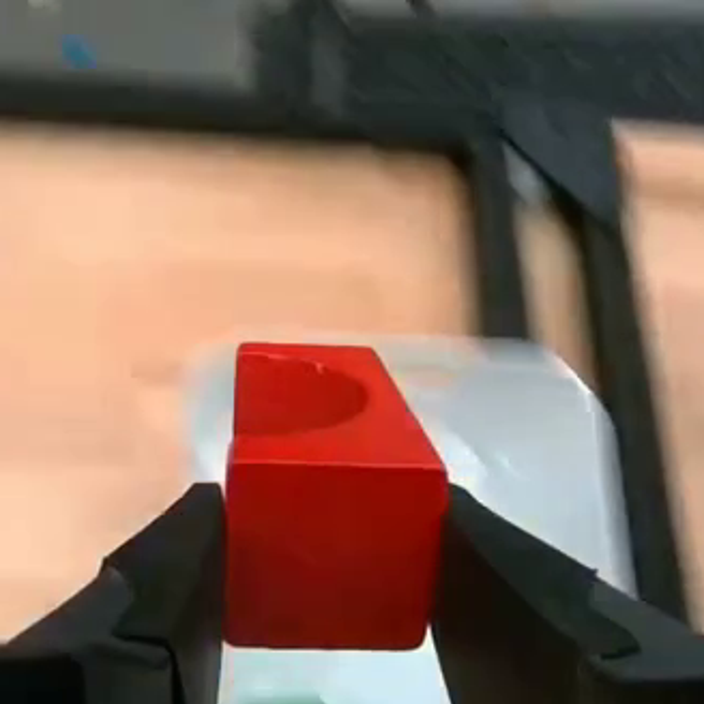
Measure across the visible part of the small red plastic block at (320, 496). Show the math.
Physical size ≈ 2.9 cm
Edges: (226, 494), (447, 499)
Size in pixels = √((447 - 226)² + (499 - 494)²) = 221 px
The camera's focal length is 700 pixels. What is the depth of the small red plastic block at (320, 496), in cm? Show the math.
Depth = focal length × physical size / size in pixels = 700 × 2.9 / 221 = 9.2 cm
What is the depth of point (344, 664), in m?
0.275
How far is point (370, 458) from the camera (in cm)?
9.3
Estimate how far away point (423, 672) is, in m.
0.278
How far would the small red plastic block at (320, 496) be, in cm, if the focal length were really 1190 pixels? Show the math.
Depth = focal length × physical size / size in pixels = 1190 × 2.9 / 221 = 15.6 cm
